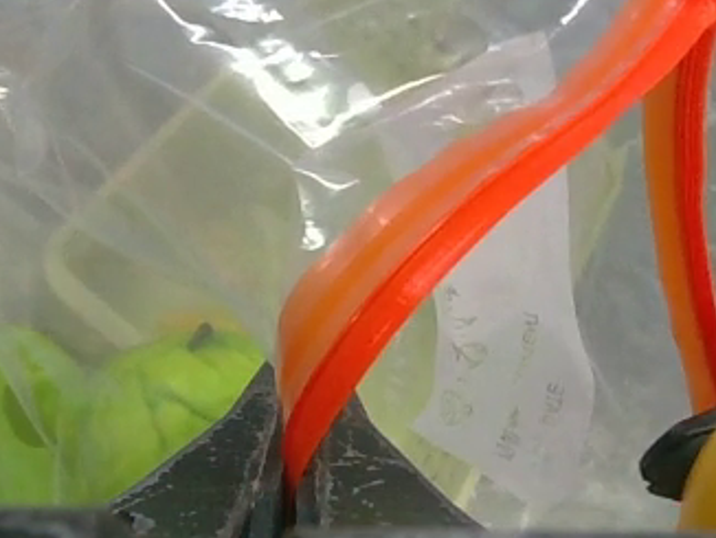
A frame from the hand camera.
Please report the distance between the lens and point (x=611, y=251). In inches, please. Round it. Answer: 24 inches.
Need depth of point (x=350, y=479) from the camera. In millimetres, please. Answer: 90 millimetres.
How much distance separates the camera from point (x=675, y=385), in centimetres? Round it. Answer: 60 centimetres.
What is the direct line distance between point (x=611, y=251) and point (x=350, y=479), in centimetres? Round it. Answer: 56 centimetres.
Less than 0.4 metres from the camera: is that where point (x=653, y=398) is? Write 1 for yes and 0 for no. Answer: 0
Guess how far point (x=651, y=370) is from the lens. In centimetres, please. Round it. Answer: 60 centimetres.
